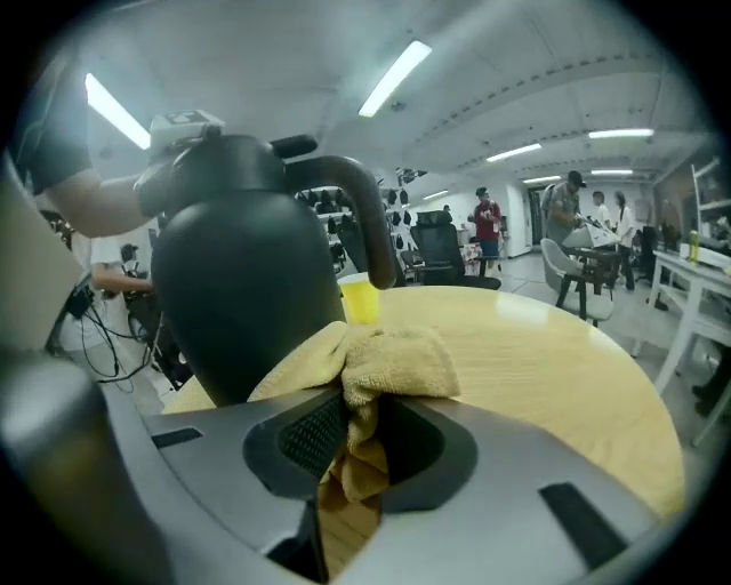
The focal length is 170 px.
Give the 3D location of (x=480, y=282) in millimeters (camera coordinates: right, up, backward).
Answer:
(961, 109, -1281)

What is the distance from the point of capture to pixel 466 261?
2.214m

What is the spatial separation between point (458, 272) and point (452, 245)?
0.288m

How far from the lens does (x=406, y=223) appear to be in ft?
10.273

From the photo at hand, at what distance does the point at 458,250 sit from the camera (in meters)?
1.620

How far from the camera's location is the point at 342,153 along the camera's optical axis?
292.2cm

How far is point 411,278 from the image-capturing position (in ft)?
11.915

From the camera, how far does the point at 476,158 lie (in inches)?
133.41

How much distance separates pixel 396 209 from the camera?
2994 millimetres

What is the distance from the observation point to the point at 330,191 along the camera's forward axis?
2.429m

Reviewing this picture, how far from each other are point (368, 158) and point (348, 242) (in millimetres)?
3482

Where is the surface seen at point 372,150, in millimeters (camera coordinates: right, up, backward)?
(170, 3057, -2991)

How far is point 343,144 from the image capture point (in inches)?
102.00

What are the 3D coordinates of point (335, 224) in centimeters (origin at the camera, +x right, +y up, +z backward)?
(-46.7, 112.8, -259.1)
